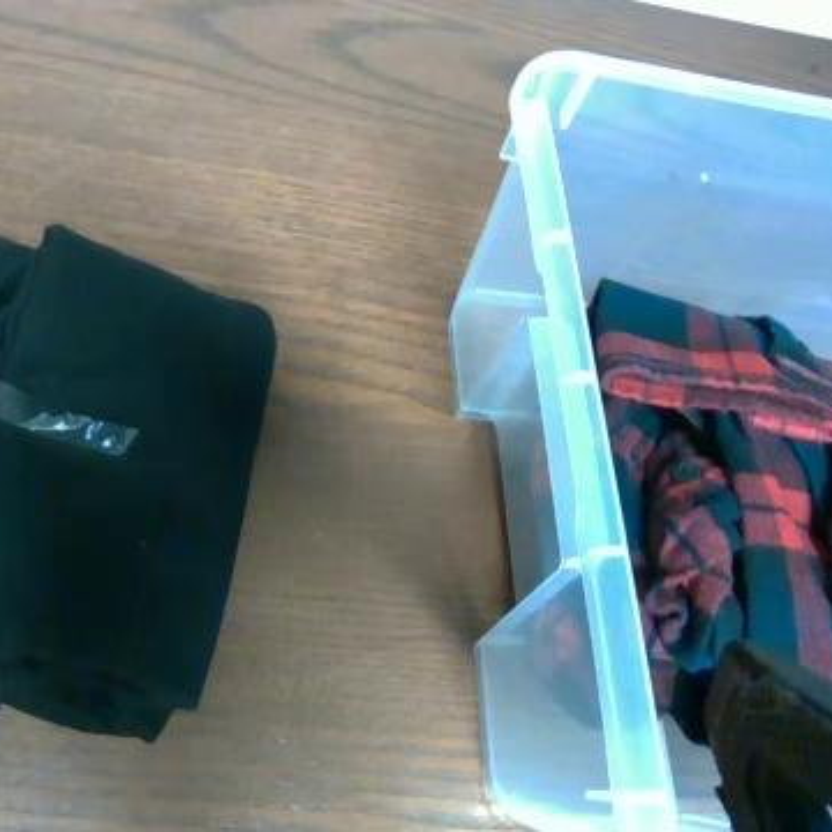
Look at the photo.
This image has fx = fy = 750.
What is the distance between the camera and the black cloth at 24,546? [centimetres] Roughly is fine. About 24 centimeters
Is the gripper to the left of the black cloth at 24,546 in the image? No
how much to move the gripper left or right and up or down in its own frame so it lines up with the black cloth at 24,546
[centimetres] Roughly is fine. 10 centimeters left and 7 centimeters down
